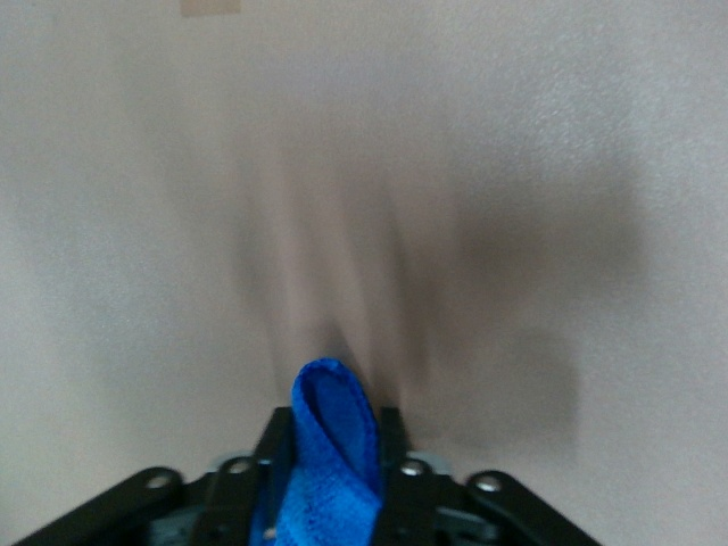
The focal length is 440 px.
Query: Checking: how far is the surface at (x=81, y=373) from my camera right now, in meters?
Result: That's 0.194 m.
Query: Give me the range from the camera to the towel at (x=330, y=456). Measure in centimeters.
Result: About 13.6 cm from the camera.
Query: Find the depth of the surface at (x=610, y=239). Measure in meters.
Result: The camera is 0.123 m from the surface at (x=610, y=239).
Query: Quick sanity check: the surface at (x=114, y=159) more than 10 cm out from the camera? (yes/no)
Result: Yes.
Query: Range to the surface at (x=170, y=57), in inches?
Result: Roughly 5.9 in.
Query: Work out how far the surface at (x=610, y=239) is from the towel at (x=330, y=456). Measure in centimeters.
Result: I get 10.5 cm.
